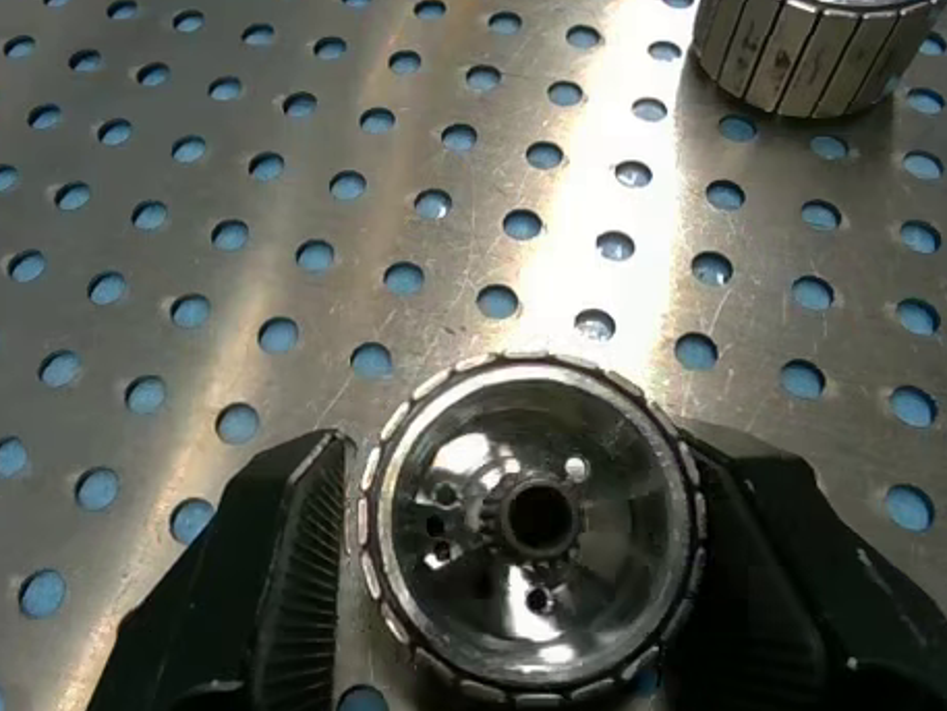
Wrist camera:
Not the length, the width: how wide is the shiny ribbed metal roller?

3.9 cm

From the camera, how far is the shiny ribbed metal roller?

9.3 cm

